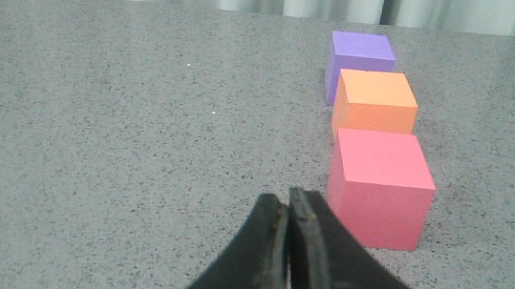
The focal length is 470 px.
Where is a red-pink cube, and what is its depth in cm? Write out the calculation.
Pixel: (380, 190)
Endpoints: (375, 247), (386, 132)
Size in pixels = √((386 - 375)² + (247 - 132)²) = 116 px
Physical size ≈ 8.2 cm
Distance from the camera = focal length · physical size / size in pixels = 470 · 8.2 / 116 = 33.2 cm
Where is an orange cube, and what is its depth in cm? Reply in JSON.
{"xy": [376, 101], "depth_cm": 38.4}
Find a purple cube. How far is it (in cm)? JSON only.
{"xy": [354, 51], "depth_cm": 47.0}
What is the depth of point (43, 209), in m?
0.334
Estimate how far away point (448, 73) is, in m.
0.578
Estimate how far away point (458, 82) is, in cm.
56.0
